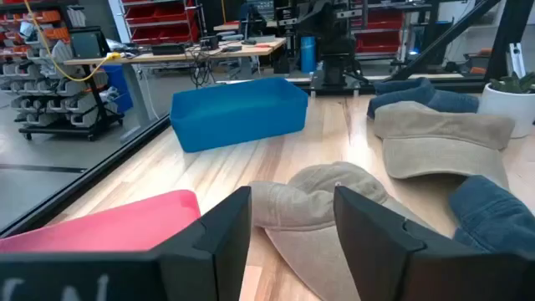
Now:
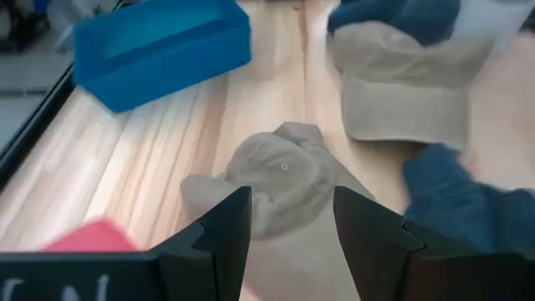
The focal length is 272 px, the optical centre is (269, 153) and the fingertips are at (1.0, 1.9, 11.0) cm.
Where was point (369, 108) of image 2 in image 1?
[407, 154]
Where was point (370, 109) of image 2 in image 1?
[409, 155]
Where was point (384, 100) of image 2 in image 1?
[423, 147]
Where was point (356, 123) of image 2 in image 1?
[397, 165]
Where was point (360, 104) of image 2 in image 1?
[400, 153]
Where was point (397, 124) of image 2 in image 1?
[437, 161]
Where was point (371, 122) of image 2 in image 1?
[410, 163]
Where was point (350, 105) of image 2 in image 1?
[391, 156]
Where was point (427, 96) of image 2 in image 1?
[461, 145]
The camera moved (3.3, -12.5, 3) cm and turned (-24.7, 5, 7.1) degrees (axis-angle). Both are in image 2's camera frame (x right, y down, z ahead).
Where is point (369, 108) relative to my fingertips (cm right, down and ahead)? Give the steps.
In image 1: (407, 154)
Lens distortion: small
With the camera's turn undone = (407, 154) rotated by (24.7, -5, -7.1) degrees = (383, 14)
Parallax in y = 14 - 108 = -94 px
Pixels from centre = 14 - 153 = -139 px
Depth = (focal length × move down - pixels from centre × move ahead) / parallax = (272 × (-12.5) - (-139) × 3) / (-94) = (-3400 - (-417)) / (-94) = -2983 / (-94) = 31.7 cm
Right of the camera = (x - centre x) × depth / focal length = (369 - 269) × 31.7 / 272 = 11.7 cm
Down from the camera = (y - centre y) × depth / focal length = (108 - 153) × 31.7 / 272 = -5.2 cm
Offset = (right, down, depth) - fingertips = (11.7, -5.2, 31.7) - (1.0, 1.9, 11.0) = (10.7, -7.1, 20.7) cm
Between the fingers? no
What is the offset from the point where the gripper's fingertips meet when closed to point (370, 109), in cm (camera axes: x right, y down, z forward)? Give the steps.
In image 1: (409, 155)
Lens distortion: small
With the camera's turn undone = (409, 155) rotated by (24.7, -5, -7.1) degrees = (385, 15)
Parallax in y = 15 - 109 = -94 px
Pixels from centre = 15 - 153 = -138 px
Depth = (focal length × move down - pixels from centre × move ahead) / parallax = (272 × (-12.5) - (-138) × 3) / (-94) = (-3400 - (-414)) / (-94) = -2986 / (-94) = 31.8 cm
Right of the camera = (x - centre x) × depth / focal length = (370 - 269) × 31.8 / 272 = 11.8 cm
Down from the camera = (y - centre y) × depth / focal length = (109 - 153) × 31.8 / 272 = -5.1 cm
Offset = (right, down, depth) - fingertips = (11.8, -5.1, 31.8) - (1.0, 1.9, 11.0) = (10.8, -7.0, 20.8) cm
Between the fingers? no
